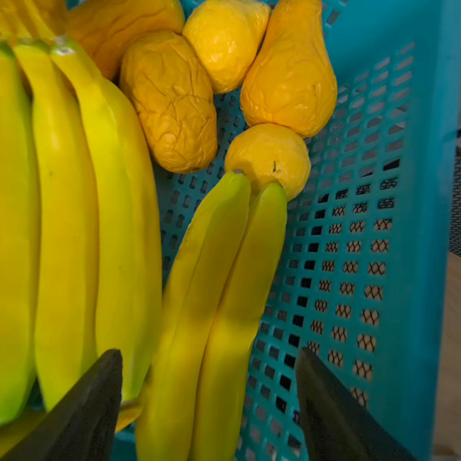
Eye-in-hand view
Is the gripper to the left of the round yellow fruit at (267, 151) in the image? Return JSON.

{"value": true}

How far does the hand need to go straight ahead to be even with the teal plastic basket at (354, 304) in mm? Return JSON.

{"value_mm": 31}

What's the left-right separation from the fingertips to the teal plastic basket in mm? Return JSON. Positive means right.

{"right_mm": 72}

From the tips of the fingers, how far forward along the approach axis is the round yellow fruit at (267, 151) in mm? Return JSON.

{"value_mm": 96}

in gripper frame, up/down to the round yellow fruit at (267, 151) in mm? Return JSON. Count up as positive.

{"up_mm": 52}

